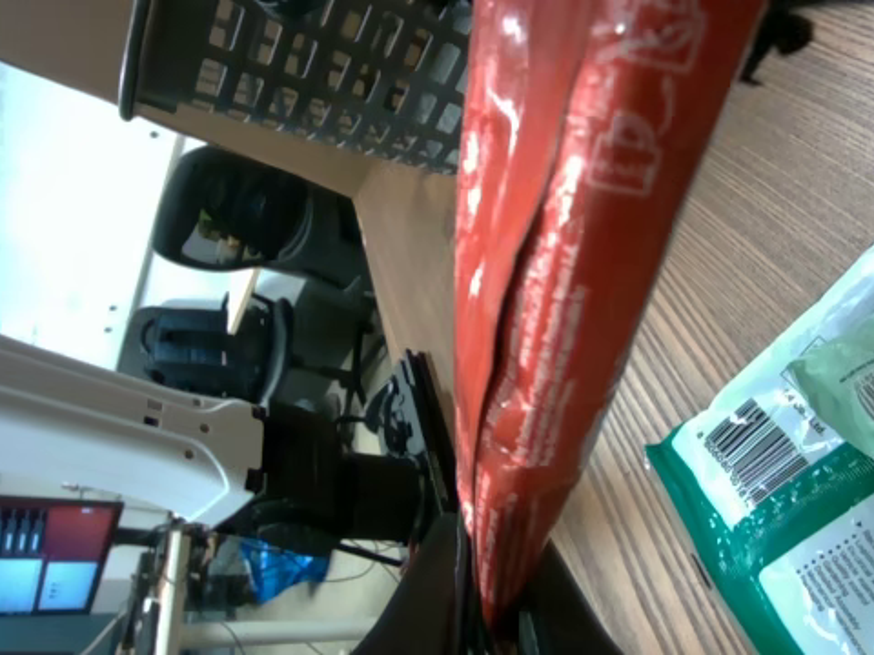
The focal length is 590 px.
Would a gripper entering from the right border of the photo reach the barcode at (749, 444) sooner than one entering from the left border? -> Yes.
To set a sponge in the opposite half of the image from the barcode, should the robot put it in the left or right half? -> Left.
